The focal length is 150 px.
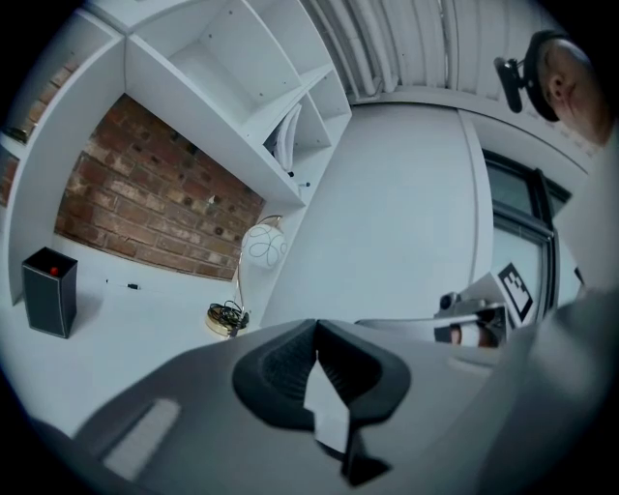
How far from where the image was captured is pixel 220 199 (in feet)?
1.75

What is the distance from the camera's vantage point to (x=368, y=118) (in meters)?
1.02

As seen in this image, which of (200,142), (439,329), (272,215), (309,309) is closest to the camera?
(439,329)

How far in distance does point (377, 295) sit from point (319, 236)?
0.45m

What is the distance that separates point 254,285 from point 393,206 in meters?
0.78

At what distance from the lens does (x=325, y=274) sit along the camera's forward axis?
76.1 centimetres

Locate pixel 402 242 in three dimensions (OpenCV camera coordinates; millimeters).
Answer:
(432, -26, 643)

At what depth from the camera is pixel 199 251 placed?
20.39 inches

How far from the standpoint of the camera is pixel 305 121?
0.49 meters

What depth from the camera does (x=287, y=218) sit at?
574mm

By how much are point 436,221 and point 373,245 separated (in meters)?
0.35

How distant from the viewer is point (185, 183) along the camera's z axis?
0.40m

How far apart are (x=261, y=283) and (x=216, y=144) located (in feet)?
1.61

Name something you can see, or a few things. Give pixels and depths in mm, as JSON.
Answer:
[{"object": "book", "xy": [287, 141], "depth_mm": 393}]

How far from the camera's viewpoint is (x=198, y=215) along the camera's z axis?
0.48 m

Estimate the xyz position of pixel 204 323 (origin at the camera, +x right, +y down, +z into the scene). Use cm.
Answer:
(-33.5, 23.4, 35.5)

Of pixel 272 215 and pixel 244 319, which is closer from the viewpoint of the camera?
pixel 244 319

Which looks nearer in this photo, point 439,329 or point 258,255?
point 439,329
